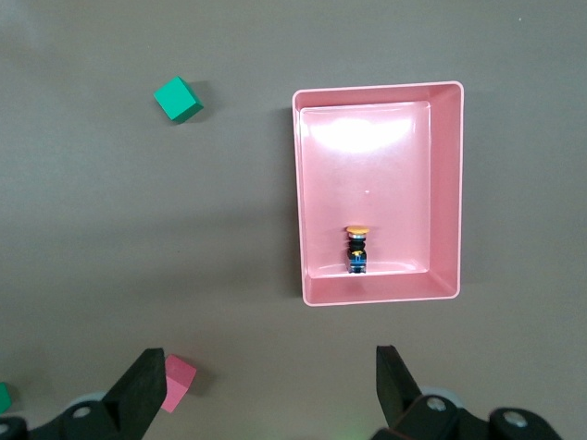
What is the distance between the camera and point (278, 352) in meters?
0.677

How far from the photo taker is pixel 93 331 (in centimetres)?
67.2

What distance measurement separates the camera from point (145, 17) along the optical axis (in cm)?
57.3

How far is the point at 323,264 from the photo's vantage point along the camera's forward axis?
0.648 m

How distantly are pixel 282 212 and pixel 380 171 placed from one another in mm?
183

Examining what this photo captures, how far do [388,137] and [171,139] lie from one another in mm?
367

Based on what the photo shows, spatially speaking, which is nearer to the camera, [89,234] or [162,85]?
[162,85]

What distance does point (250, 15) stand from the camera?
571mm

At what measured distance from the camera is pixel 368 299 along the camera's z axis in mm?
562

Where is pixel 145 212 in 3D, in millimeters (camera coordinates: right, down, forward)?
(-260, -14, 630)

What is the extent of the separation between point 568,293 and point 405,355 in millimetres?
319

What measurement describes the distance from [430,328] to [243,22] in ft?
2.056

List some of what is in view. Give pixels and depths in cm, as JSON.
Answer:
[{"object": "pink bin", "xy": [447, 192], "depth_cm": 56.1}]

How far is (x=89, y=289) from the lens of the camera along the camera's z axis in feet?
2.157

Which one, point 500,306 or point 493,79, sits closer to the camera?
point 493,79

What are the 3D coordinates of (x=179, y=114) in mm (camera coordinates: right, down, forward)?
(-175, -163, 549)

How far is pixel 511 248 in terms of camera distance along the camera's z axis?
63.5cm
